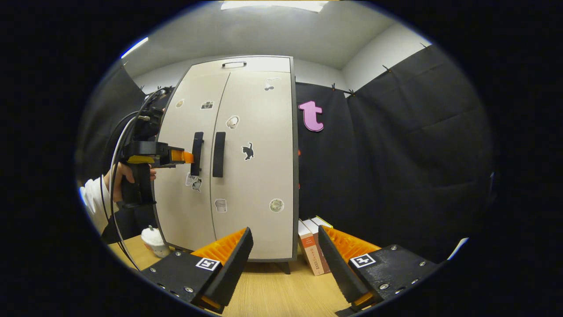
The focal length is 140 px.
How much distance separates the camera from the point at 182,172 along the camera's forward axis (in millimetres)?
380

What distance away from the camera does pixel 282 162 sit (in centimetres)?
43.5

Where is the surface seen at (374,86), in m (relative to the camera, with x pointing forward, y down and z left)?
(0.775, -0.682, -0.734)

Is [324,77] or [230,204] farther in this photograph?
[324,77]

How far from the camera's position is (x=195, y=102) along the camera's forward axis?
16.56 inches

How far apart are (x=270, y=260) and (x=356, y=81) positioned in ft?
7.362

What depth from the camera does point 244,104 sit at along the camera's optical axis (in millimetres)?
445

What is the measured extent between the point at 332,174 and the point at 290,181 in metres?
0.599

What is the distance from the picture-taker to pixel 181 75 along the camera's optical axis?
0.402 metres

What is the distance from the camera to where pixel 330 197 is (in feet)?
2.949

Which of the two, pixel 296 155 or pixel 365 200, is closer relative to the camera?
pixel 296 155

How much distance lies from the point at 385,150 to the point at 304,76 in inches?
61.26

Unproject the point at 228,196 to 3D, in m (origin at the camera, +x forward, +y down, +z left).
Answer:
(0.397, 0.120, 0.166)

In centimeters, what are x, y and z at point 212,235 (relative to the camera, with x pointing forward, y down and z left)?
(36.8, 28.1, 23.4)

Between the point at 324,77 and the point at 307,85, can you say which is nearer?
the point at 307,85

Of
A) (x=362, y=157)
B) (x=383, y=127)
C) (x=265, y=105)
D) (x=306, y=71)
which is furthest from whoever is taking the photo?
(x=306, y=71)

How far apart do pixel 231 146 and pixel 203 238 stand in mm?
379

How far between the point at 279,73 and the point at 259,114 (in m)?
0.263

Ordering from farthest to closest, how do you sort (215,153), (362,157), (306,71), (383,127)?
(306,71) > (362,157) > (383,127) > (215,153)

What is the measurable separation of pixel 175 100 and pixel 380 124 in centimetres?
118.8

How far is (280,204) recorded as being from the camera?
416 millimetres

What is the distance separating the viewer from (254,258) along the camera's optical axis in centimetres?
37.9

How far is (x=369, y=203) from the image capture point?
0.784m
